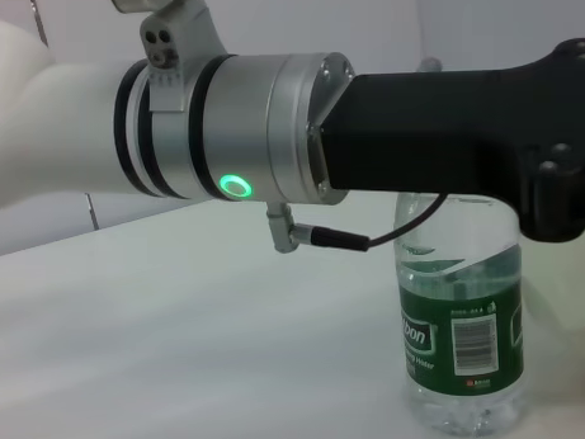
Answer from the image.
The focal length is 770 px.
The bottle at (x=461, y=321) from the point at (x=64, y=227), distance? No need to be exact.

52 cm

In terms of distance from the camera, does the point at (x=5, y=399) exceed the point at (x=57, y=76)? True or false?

true

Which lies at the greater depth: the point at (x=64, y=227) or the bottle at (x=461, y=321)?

the point at (x=64, y=227)

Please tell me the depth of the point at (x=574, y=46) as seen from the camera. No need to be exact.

28 cm

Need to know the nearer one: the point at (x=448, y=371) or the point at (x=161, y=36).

the point at (x=161, y=36)

